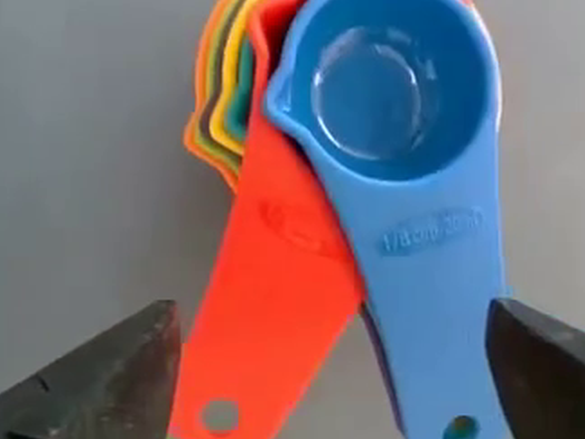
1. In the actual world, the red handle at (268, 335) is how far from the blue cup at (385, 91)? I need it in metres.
Roughly 0.070 m.
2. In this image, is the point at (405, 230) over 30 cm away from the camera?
no
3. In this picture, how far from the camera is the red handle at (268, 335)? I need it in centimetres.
The depth is 14.5 cm.
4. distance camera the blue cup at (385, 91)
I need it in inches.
I'd say 6.1 in.
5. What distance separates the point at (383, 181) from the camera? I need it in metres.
Around 0.140 m.
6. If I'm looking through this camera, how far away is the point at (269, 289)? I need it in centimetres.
14.3 cm.
